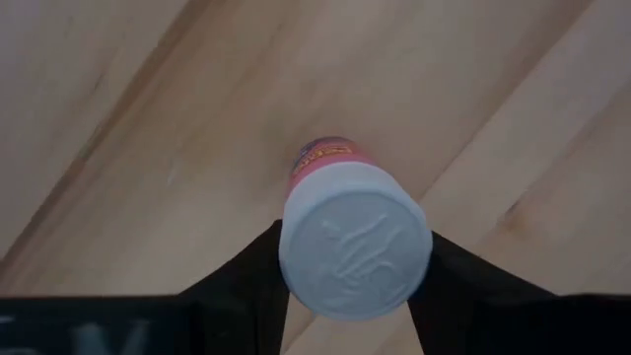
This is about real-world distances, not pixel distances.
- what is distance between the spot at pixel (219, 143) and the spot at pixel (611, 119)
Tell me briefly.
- About 207mm apart.
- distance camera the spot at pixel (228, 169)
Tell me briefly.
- 148mm, roughly.
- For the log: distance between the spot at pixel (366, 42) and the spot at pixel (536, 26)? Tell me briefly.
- It's about 85mm.
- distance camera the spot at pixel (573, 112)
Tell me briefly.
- Looks like 167mm.
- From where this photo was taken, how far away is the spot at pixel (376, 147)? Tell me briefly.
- It's roughly 156mm from the lens.
